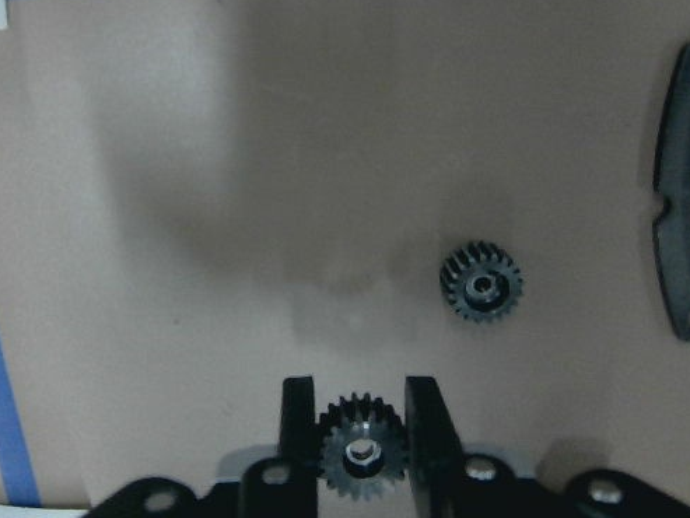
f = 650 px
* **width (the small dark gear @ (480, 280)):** 21mm
